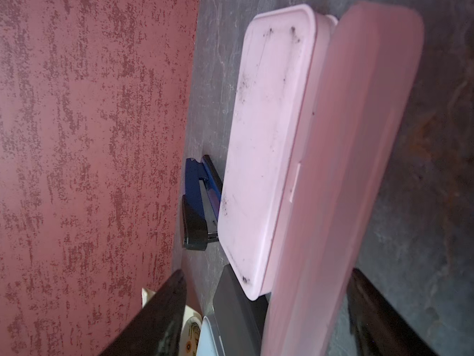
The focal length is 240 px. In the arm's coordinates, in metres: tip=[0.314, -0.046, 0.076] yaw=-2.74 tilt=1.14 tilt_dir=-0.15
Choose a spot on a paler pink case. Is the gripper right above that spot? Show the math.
Paler pink case: at (268, 127)
Where the gripper would land: (372, 255)
Gap right in the image ~ -0.056 m
Gap up in the image ~ 0.067 m
Image right, in the arm's axes = (cos(yaw), sin(yaw)) = (cos(-2.74), sin(-2.74)) = (-0.920, -0.391)
Image up, in the arm's axes = (-sin(yaw), cos(yaw)) = (0.391, -0.920)
Move = gap right * image right + gap up * image up = -0.056 * (-0.920, -0.391) + 0.067 * (0.391, -0.920) = (0.078, -0.040) m
New position = tip + move = (0.314, -0.046) + (0.078, -0.040) = (0.392, -0.086) m
Distance to move = sqrt(0.078**2 + (-0.040)**2) = 0.088 m
Lined up (within 0.02 m)? 0.088 >= 0.02, so no
